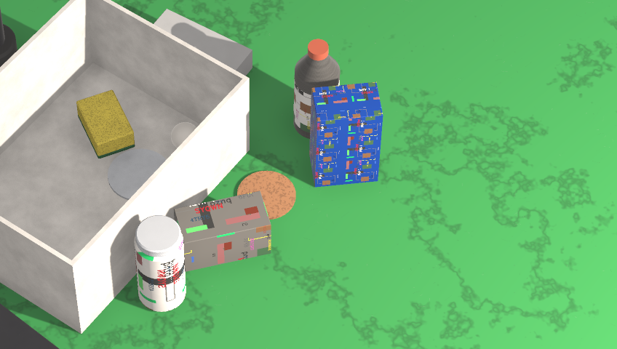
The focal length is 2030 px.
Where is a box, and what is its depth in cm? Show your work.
Pixel: (224, 230)
Endpoints: (183, 239), (269, 221)
Span in pixels = √((269 - 183)² + (239 - 221)²) = 88 px
Physical span ≈ 12.5 cm
Depth = focal length × physical span / span in pixels = 2030 × 12.5 / 88 = 288.4 cm
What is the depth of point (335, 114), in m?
2.886
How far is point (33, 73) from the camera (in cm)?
299.1
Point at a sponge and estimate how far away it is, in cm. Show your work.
Pixel: (105, 123)
Endpoints: (92, 96), (119, 152)
Span in pixels = √((119 - 92)² + (152 - 96)²) = 62 px
Physical span ≈ 9.6 cm
Depth = focal length × physical span / span in pixels = 2030 × 9.6 / 62 = 314.3 cm
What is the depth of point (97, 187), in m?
2.994
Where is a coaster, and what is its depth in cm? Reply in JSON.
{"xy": [132, 171], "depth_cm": 300.9}
